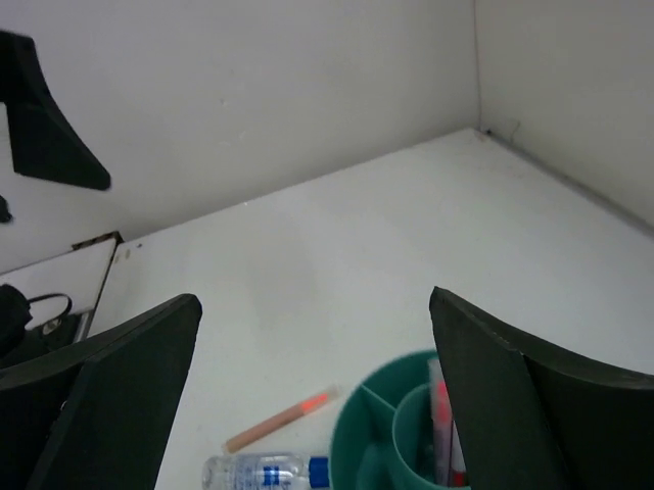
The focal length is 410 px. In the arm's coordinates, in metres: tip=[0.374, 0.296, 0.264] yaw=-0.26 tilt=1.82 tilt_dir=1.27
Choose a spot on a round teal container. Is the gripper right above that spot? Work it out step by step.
Round teal container: pixel (360, 449)
Spot straight below the gripper: below the image
Error right in the image ≈ -0.010 m
Error up in the image ≈ 0.051 m
Image right, in the arm's axes = (cos(yaw), sin(yaw)) = (cos(-0.26), sin(-0.26)) = (0.966, -0.257)
Image up, in the arm's axes = (-sin(yaw), cos(yaw)) = (0.257, 0.966)
Move = error right × image right + error up × image up = -0.010 × (0.966, -0.257) + 0.051 × (0.257, 0.966) = (0.003, 0.052) m
New position = tip + move = (0.374, 0.296) + (0.003, 0.052) = (0.377, 0.348) m
Length of the move = √(0.003² + 0.052²) = 0.052 m
Lined up (within 0.02 m)? 0.052 ≥ 0.02, so no
